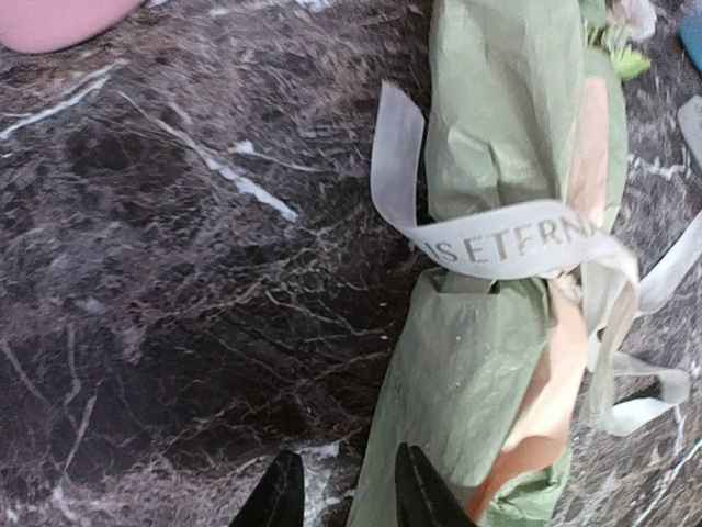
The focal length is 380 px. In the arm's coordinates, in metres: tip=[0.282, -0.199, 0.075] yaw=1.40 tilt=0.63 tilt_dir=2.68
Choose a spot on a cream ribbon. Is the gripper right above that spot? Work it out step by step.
Cream ribbon: pixel (615, 299)
Where the gripper would land: (321, 419)
Error right in the image ≈ 0.106 m
Error up in the image ≈ 0.043 m
Image right, in the arm's axes = (cos(yaw), sin(yaw)) = (cos(1.40), sin(1.40)) = (0.170, 0.985)
Image up, in the arm's axes = (-sin(yaw), cos(yaw)) = (-0.985, 0.170)
Move = error right × image right + error up × image up = 0.106 × (0.170, 0.985) + 0.043 × (-0.985, 0.170) = (-0.024, 0.112) m
Target = tip + move = (0.282, -0.199) + (-0.024, 0.112) = (0.258, -0.087) m
Length of the move = √((-0.024)² + 0.112²) = 0.115 m
Lined up (within 0.02 m)? 0.115 ≥ 0.02, so no
